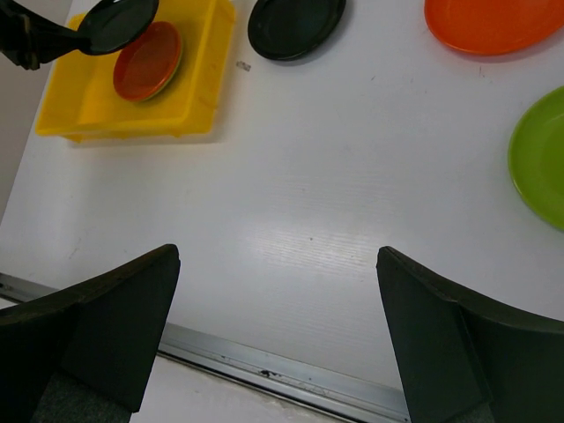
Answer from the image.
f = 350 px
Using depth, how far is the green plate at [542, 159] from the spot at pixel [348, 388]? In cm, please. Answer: 29.1
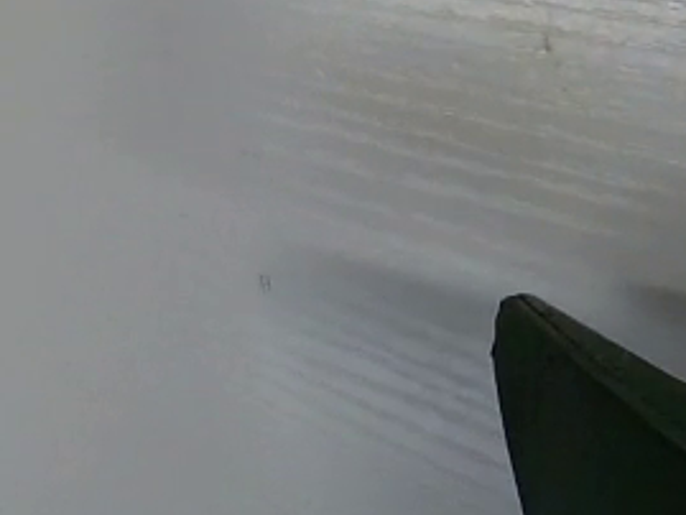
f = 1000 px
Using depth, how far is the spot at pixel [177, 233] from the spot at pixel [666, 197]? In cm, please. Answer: 10.0
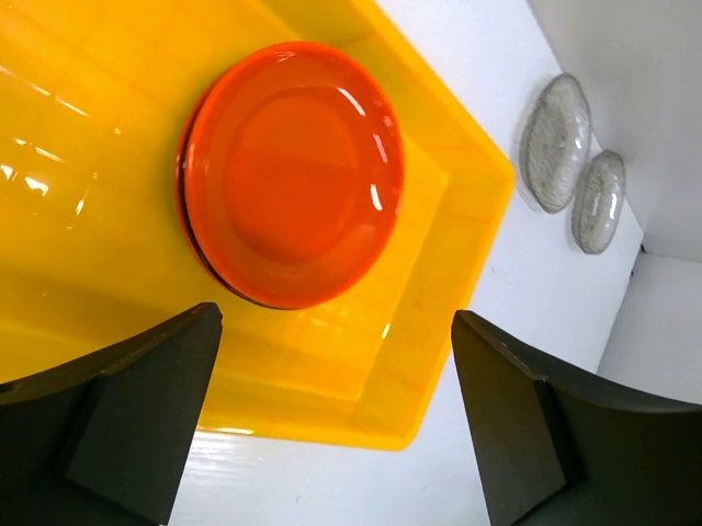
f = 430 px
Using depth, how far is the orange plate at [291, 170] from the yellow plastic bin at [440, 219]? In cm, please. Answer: 17.1
